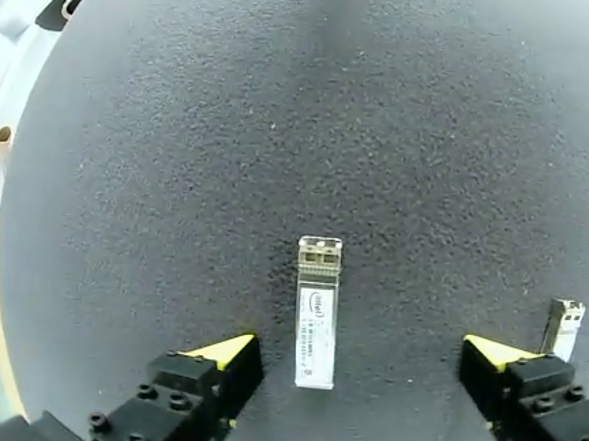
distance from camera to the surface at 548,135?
Roughly 88 mm from the viewpoint.
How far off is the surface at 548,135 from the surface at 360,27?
Somewhere around 101 mm.
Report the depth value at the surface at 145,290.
113 mm, roughly.
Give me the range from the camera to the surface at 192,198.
I'd say 112 mm.
